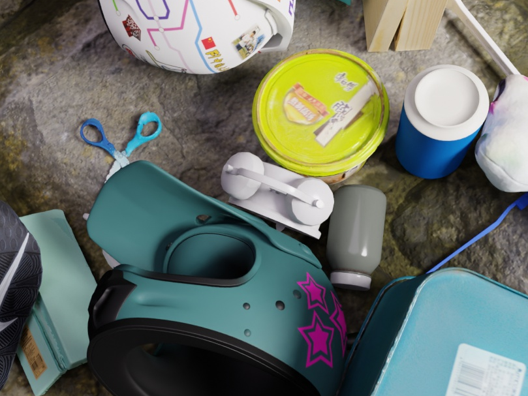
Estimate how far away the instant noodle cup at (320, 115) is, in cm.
67.1
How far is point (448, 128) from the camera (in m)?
0.59
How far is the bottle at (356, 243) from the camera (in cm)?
65.2
